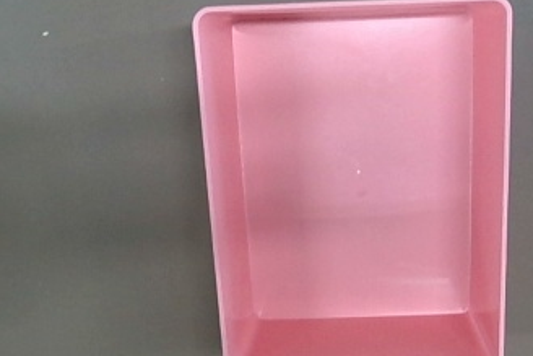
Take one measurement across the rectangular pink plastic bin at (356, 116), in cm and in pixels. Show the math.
True span ≈ 25.1 cm
Edges: (210, 195), (508, 185)
Span in the image = √((508 - 210)² + (195 - 185)²) = 298 px
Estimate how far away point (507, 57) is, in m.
0.487
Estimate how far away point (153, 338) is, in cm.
65.0
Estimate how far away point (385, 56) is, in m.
0.576
